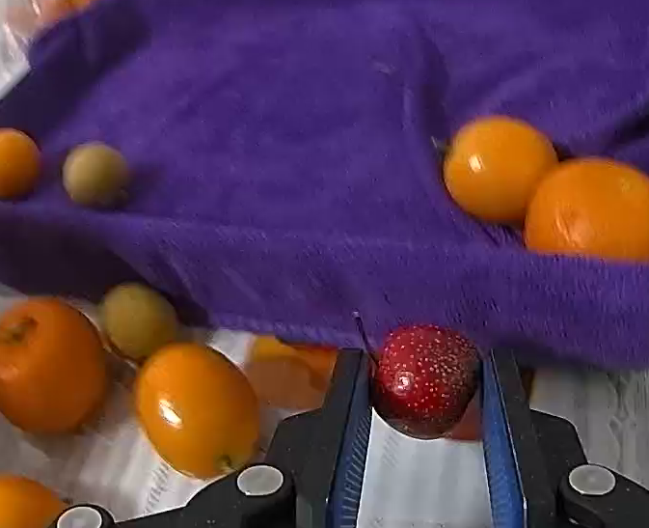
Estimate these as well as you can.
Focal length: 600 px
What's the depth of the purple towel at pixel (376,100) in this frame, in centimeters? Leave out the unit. 23.3
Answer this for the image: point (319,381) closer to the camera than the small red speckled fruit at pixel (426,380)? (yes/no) no
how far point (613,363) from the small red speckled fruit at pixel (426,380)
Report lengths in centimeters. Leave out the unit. 5.4
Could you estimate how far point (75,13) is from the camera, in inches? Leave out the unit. 12.7
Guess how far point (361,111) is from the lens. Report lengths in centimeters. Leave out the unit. 23.2
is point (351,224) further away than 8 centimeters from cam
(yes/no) yes
